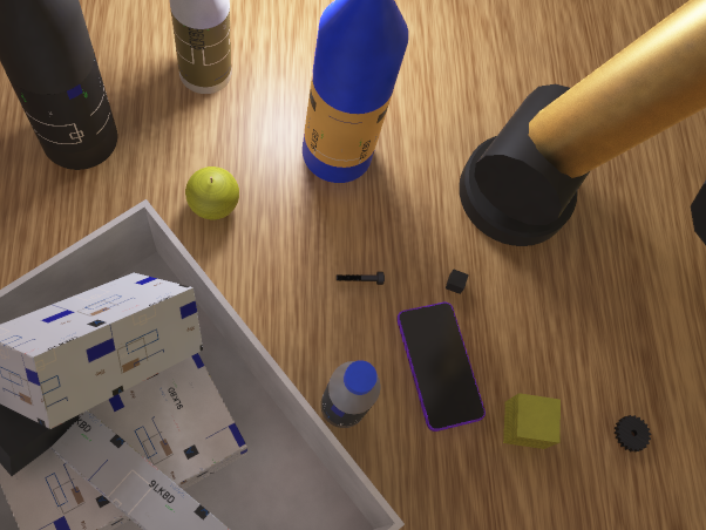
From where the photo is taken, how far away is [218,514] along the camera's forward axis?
2.542 ft

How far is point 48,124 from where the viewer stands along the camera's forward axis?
0.81m

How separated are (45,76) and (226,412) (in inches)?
14.47

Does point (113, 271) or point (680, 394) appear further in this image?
point (680, 394)

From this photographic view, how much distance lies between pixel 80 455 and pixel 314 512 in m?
0.25

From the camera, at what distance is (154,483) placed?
681 mm

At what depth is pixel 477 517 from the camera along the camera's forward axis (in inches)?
31.90

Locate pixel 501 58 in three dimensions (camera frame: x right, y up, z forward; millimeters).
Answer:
(202, 282, 1037)

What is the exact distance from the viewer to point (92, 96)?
31.34 inches

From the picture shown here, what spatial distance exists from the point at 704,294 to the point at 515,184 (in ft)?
1.00

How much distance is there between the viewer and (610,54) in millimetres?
1064

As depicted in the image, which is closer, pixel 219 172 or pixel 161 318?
pixel 161 318

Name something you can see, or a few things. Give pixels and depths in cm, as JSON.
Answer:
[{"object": "bolt", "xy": [362, 278], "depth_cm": 88.1}, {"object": "block", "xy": [456, 282], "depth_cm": 88.6}, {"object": "gear", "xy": [630, 439], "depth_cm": 85.6}]

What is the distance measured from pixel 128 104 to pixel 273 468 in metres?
0.47

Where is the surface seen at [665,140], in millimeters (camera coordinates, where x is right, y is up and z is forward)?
(419, 167, 1023)

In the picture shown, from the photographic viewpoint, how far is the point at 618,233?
960 mm

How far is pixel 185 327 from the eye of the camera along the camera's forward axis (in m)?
0.70
